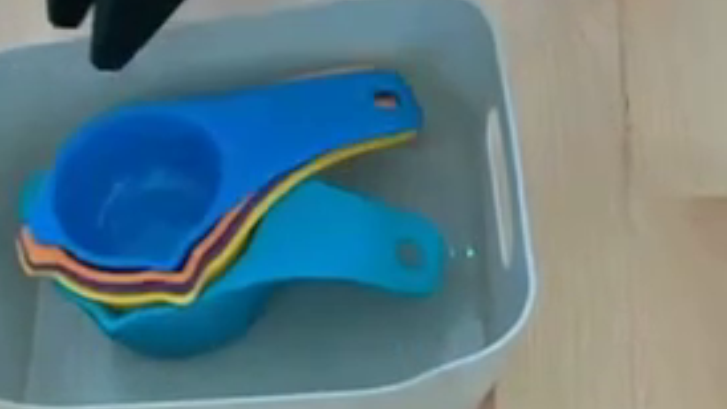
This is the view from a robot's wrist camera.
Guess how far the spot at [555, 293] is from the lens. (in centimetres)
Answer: 33.2 cm.
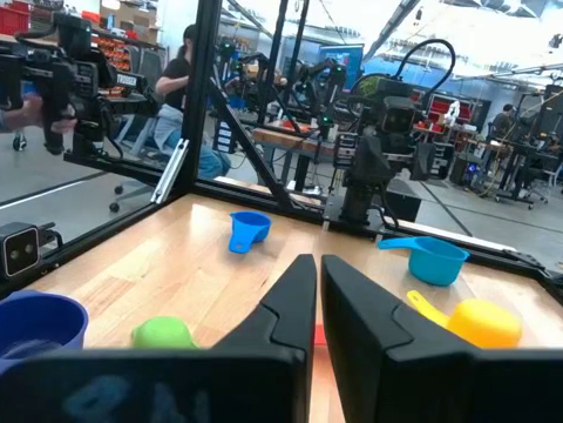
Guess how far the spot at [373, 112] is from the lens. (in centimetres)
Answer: 65.6 cm.
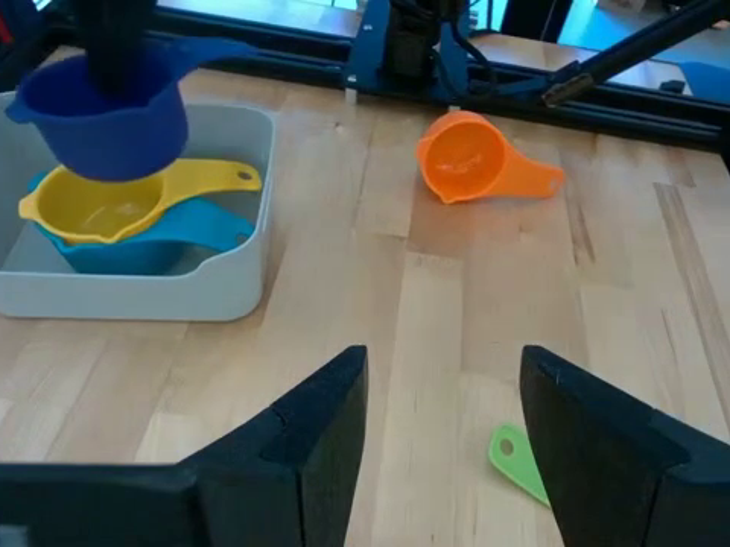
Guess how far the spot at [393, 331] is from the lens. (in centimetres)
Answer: 35.1 cm.
